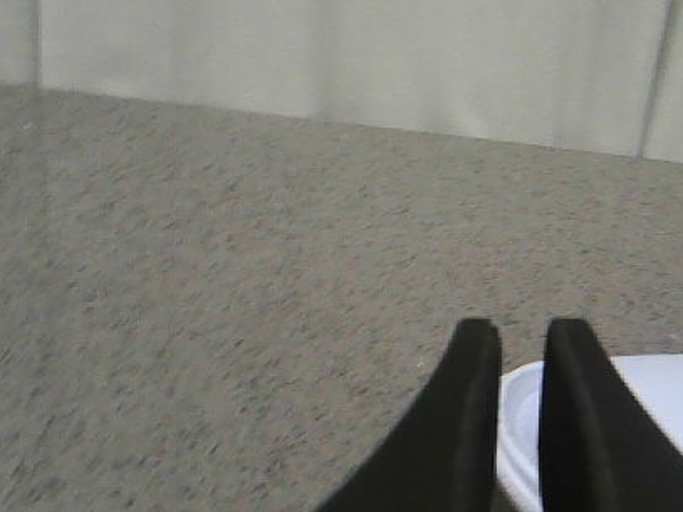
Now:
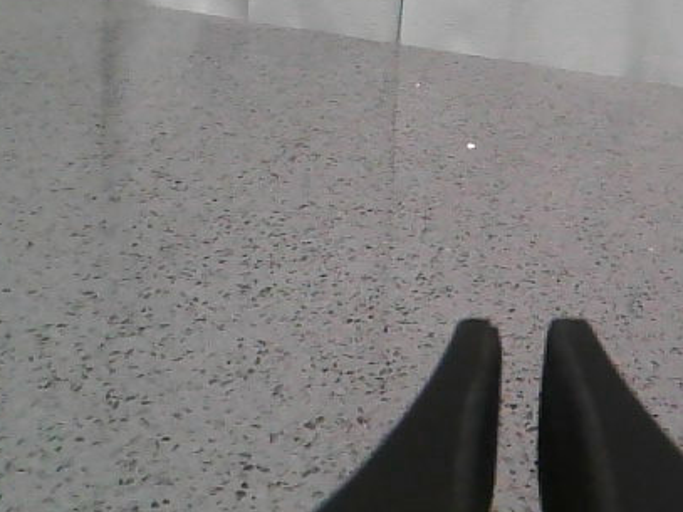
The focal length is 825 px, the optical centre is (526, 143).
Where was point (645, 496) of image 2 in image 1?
on the gripper
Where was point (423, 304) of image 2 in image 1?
out of view
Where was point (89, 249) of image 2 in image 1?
out of view
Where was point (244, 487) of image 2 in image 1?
out of view
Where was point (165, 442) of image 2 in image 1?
out of view
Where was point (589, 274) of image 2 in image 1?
[228, 434]
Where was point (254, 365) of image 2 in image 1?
out of view
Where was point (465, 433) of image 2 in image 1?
on the gripper
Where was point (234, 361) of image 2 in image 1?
out of view
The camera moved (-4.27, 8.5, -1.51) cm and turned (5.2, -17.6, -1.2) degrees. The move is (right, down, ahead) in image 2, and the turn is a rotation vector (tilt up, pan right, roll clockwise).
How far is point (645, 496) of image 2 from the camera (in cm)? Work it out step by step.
Same point in image 1: it moves with the camera, so can't triangulate
Depth ≈ 7.3 cm
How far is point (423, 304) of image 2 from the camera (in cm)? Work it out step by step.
Same point in image 1: out of view, so can't triangulate
Depth ≈ 30.5 cm
